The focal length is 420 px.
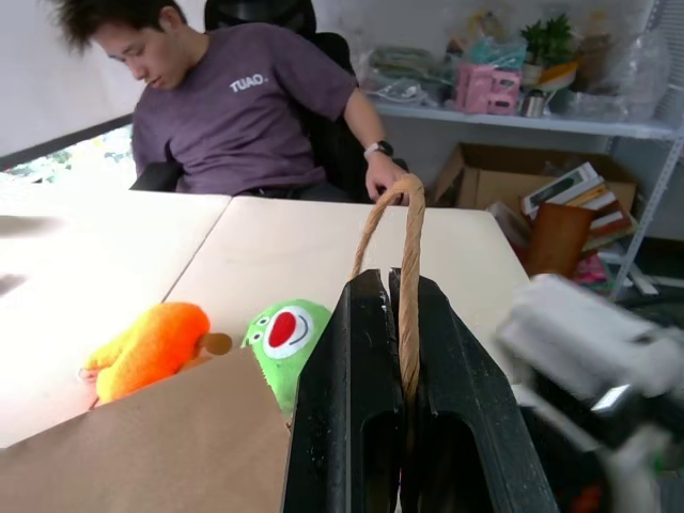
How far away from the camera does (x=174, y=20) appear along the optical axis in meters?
0.833

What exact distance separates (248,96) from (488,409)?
962 millimetres

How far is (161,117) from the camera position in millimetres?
937

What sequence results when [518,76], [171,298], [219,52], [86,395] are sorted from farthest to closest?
[518,76], [219,52], [171,298], [86,395]

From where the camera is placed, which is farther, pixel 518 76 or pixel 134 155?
pixel 518 76

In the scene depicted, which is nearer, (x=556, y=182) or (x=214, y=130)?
(x=214, y=130)

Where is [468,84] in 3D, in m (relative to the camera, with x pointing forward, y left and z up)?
(1.394, -0.419, 0.574)

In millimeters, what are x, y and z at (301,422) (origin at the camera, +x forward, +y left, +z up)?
(58, 6, -23)

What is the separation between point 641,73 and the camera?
52.12 inches

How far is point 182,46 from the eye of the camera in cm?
85.4

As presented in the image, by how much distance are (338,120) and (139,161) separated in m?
0.487

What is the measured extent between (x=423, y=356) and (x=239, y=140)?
95.1cm

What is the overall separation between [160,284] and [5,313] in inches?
5.55

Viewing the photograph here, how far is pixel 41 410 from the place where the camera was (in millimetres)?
304

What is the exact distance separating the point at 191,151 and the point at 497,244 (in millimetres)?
718

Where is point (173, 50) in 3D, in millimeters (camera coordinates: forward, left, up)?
(843, 341, 418)

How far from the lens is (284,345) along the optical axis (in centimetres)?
30.8

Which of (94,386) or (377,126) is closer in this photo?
(94,386)

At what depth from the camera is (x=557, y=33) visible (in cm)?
138.5

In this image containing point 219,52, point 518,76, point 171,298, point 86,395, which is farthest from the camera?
point 518,76

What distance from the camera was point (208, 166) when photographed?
3.176ft

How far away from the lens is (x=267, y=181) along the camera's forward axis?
37.78 inches

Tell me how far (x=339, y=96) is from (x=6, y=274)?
71.2cm
